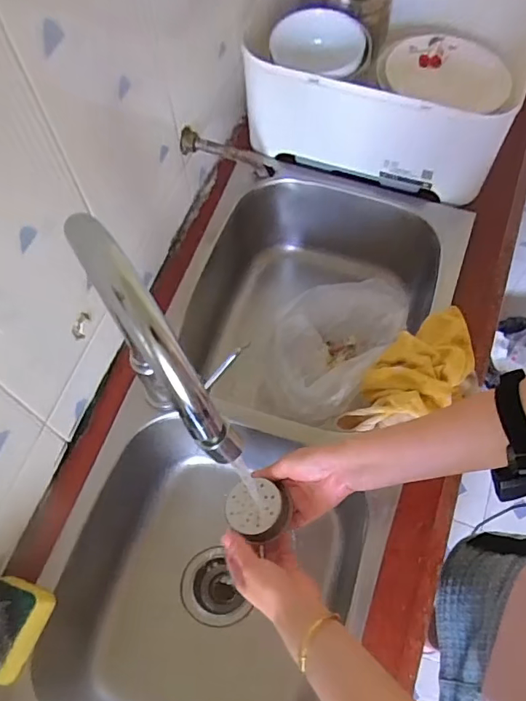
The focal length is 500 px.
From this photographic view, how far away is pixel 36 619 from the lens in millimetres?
486

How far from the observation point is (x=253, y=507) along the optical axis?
50.9 centimetres

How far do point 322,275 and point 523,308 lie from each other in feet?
2.73

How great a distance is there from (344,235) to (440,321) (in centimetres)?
24.9

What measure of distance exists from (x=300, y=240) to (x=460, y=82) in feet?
1.07

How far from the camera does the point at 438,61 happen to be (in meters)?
0.82

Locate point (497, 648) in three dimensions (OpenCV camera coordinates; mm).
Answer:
(219, 276, 404)

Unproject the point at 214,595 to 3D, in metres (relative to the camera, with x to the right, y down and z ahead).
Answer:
(-0.071, 0.373, 0.703)

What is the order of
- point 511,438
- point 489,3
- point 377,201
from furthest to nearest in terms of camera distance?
1. point 489,3
2. point 377,201
3. point 511,438

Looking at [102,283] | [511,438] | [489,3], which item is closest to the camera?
[102,283]

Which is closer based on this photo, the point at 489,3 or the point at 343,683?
the point at 343,683

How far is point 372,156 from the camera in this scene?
0.76 meters

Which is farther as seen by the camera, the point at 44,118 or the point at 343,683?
the point at 44,118

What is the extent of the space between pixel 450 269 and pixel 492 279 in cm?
6.0

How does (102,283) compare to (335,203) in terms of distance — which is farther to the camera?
(335,203)

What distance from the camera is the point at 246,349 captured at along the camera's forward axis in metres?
0.84

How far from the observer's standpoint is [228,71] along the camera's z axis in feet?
2.63

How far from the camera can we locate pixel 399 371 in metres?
0.61

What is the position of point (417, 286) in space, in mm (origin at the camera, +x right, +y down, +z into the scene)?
(252, -89, 821)

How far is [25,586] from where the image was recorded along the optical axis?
515 mm

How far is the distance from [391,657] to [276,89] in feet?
2.34

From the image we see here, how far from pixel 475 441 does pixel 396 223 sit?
0.45m

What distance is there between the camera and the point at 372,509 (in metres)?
0.57
